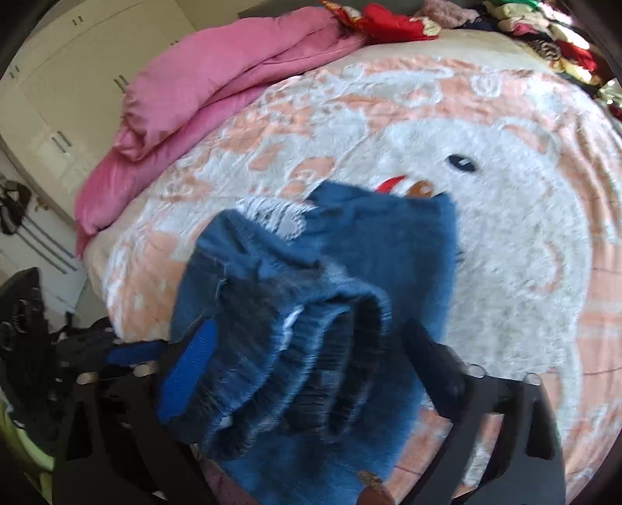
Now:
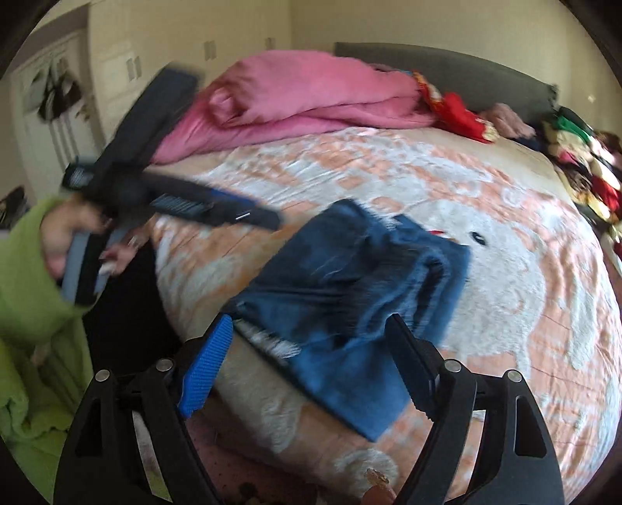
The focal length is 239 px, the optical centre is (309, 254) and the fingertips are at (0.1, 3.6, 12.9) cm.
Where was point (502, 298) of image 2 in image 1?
[528, 269]
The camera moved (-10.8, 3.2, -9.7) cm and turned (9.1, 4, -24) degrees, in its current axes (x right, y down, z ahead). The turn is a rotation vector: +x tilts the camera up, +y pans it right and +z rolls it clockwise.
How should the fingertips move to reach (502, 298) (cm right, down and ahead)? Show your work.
Match in image 1: (528, 269)
Lens distortion: too large to triangulate
Depth ~ 20.7 cm
Right of the camera ~ 22.6 cm
Down from the camera ~ 5.1 cm
Offset = (right, down, depth) - fingertips = (22.6, 5.1, 20.7) - (0.1, 3.6, 12.9) = (22.5, 1.5, 7.8) cm
Between the fingers? no
